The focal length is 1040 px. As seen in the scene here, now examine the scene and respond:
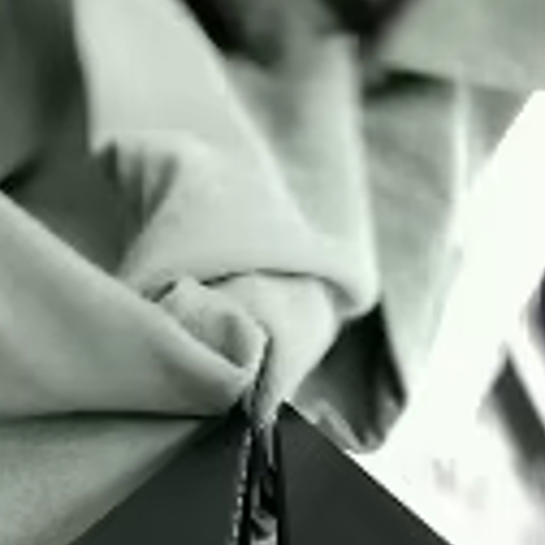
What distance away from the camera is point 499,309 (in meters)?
0.63

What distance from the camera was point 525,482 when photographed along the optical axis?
0.67 metres

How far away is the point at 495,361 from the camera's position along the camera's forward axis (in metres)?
0.64

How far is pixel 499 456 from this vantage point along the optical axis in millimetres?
650

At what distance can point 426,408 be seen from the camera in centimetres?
59.3
